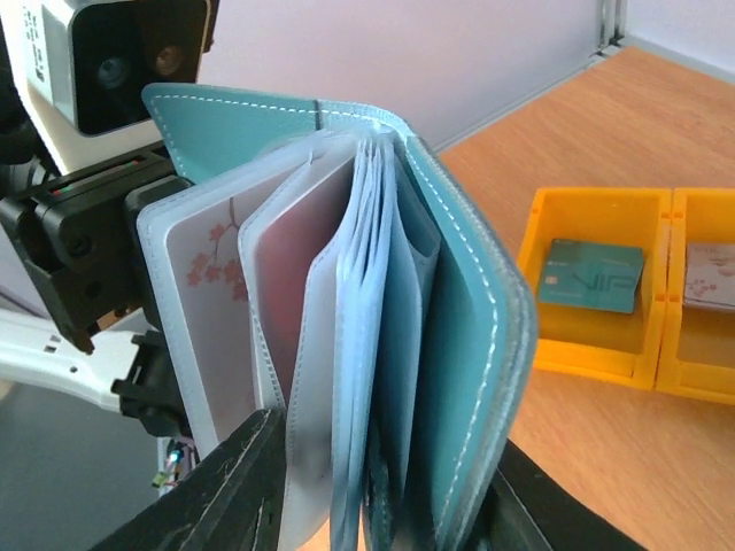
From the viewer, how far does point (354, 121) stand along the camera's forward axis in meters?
0.11

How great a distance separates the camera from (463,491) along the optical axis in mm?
67

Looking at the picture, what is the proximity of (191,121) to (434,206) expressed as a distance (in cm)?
8.7

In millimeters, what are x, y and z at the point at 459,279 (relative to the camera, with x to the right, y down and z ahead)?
(15, 1, 70)

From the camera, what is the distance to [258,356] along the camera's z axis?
90mm

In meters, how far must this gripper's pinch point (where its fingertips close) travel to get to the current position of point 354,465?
0.01

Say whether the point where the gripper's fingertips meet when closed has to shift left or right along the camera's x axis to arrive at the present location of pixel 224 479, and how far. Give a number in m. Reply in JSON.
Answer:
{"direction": "left", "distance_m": 0.021}

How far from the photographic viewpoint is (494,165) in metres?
0.62

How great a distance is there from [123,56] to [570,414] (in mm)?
415

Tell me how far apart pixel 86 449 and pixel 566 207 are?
2.089ft

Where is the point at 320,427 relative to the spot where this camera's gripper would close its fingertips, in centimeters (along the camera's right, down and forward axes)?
(-1.0, -0.1, 0.1)

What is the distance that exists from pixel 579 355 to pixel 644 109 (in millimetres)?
391

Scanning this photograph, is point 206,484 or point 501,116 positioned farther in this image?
point 501,116

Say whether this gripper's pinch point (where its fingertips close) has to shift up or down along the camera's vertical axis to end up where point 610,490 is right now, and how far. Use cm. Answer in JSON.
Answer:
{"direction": "down", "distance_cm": 14.0}

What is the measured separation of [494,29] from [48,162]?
0.66m

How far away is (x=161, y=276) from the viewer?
0.08 metres

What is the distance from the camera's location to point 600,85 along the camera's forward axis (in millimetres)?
642

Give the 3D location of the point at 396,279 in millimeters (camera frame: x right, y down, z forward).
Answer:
(5, 1, 75)

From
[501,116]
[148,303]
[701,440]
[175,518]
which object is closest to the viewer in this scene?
[175,518]

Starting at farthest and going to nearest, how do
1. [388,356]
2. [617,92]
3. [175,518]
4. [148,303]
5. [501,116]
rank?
1. [501,116]
2. [617,92]
3. [148,303]
4. [388,356]
5. [175,518]

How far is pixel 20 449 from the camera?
0.60m

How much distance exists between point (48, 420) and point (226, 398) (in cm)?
67.9

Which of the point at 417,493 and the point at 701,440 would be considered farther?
the point at 701,440

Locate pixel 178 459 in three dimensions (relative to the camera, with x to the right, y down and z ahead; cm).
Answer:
(-20.2, 20.4, 48.7)

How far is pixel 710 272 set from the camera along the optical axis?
39.9 centimetres

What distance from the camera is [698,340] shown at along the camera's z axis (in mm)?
392

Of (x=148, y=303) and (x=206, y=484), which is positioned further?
(x=148, y=303)
